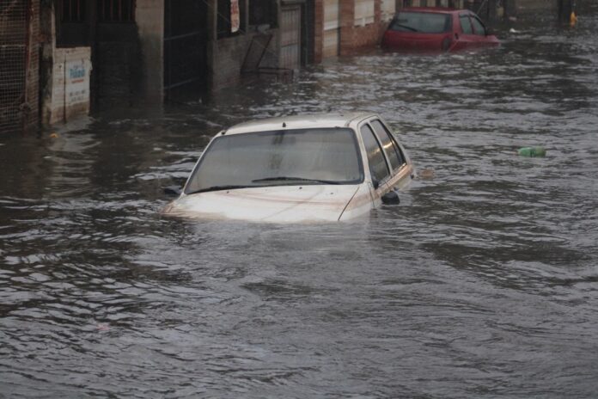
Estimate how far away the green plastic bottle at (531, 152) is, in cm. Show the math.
Endpoints: (517, 152), (546, 152)
Actual size ≈ 38.2 cm
Apparent size = 546 − 517 = 29 px
Focal length ≈ 1350 px
Distance from the camera = focal length × actual size / apparent size = 1350 × 38.2 / 29 = 1778.3 cm
